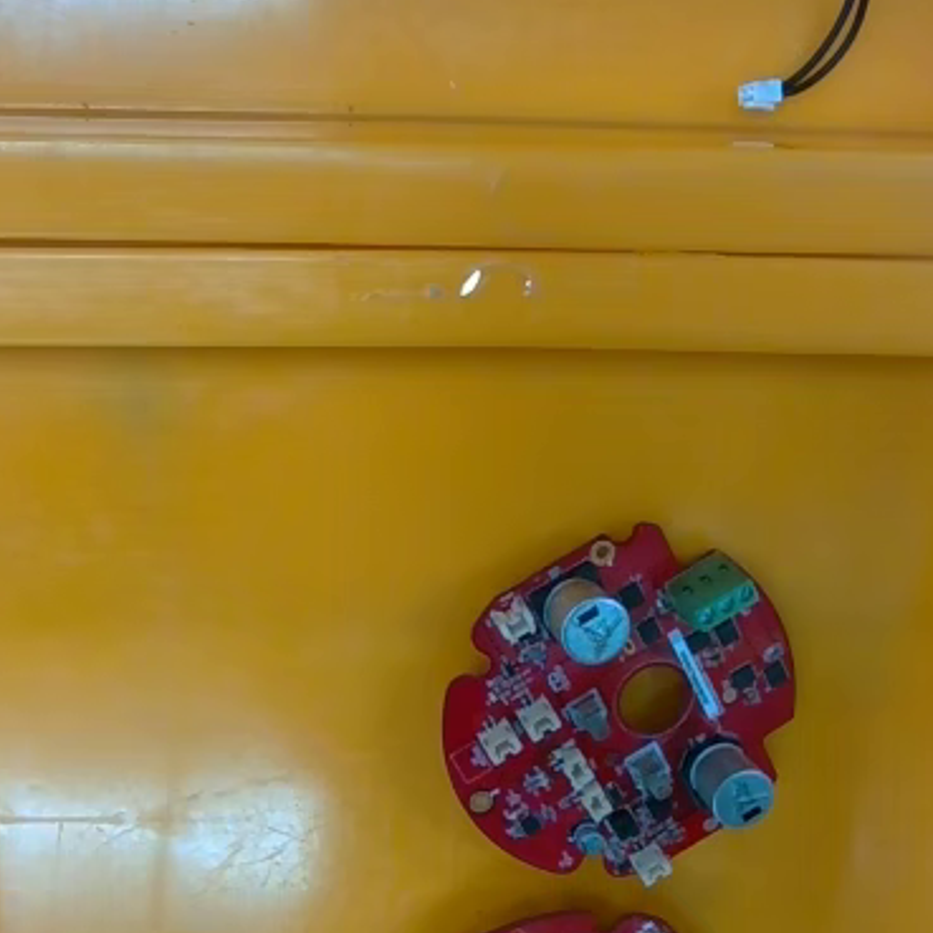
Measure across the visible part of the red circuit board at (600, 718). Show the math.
Real size ≈ 8.9 cm
Endpoints: (478, 823), (757, 585)
Apparent size = √((757 - 478)² + (823 - 585)²) = 367 px
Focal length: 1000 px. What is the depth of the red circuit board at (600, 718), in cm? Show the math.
Depth = focal length × real size / apparent size = 1000 × 8.9 / 367 = 24.3 cm
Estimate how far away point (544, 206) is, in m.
0.152
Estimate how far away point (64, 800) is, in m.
0.261
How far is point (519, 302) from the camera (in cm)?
15.6
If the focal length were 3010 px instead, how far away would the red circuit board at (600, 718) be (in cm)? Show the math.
Depth = focal length × real size / apparent size = 3010 × 8.9 / 367 = 73.0 cm
